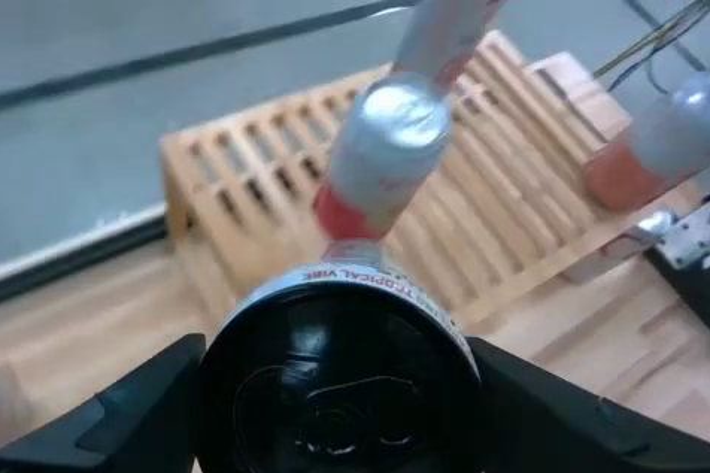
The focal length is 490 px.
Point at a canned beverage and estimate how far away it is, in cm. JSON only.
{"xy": [391, 141], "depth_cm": 27.3}
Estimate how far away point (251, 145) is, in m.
0.406
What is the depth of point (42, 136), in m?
1.540
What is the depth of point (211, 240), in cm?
37.2
